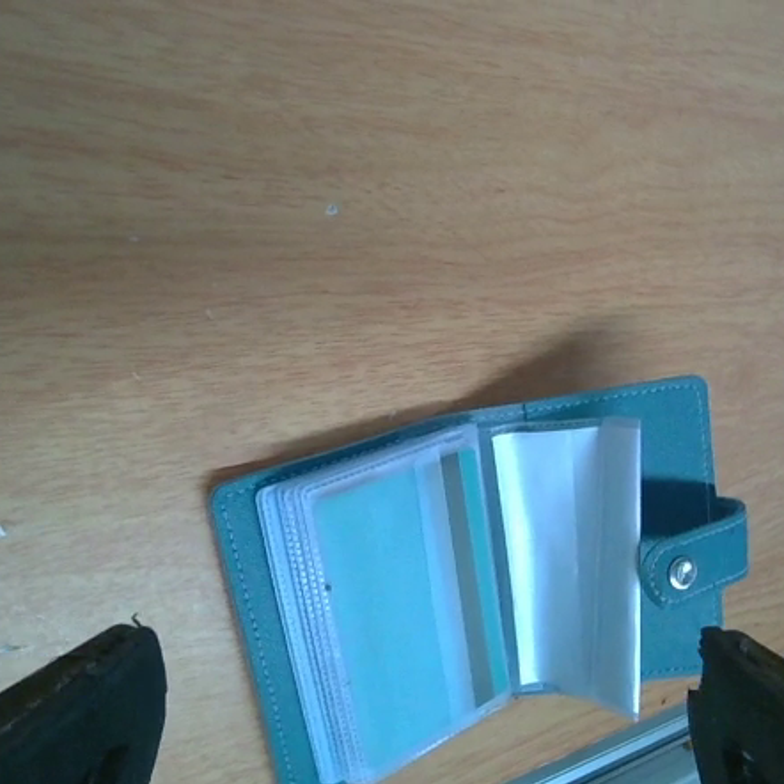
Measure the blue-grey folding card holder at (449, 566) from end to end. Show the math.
Real size ≈ 15.3 cm
Edges: (245, 647), (744, 510)
Size in the image = √((744 - 245)² + (647 - 510)²) = 517 px
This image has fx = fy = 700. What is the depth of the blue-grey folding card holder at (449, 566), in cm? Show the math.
Depth = focal length × real size / size in the image = 700 × 15.3 / 517 = 20.7 cm
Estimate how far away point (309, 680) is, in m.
0.195
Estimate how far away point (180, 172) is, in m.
0.168
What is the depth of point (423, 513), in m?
0.199
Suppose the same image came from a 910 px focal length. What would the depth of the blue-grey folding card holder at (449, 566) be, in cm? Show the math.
Depth = focal length × real size / size in the image = 910 × 15.3 / 517 = 26.9 cm
